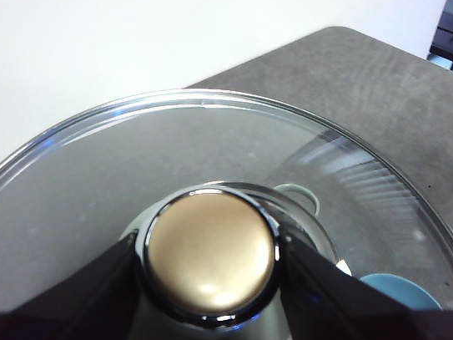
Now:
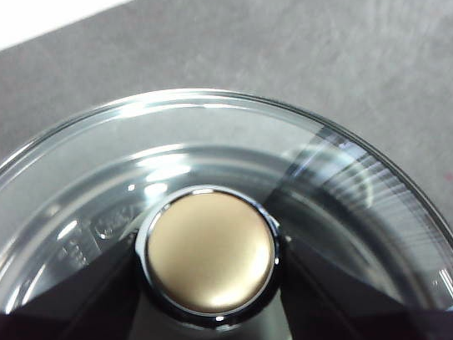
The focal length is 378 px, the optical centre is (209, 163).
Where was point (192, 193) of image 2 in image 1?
moved
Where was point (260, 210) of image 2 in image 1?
moved
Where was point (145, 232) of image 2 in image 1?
moved
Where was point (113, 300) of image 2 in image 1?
on the gripper
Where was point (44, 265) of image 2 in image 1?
hidden
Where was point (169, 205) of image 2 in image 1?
moved
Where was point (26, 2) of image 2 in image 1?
[118, 92]
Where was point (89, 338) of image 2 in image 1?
on the gripper
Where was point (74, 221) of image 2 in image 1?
hidden
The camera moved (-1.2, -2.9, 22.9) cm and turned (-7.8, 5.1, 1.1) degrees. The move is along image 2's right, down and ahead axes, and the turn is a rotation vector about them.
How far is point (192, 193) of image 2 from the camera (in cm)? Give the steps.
Same point in image 1: it moved, so can't triangulate
Estimated depth ≈ 11.5 cm
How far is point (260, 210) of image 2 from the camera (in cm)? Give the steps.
Same point in image 1: it moved, so can't triangulate
Estimated depth ≈ 11.2 cm
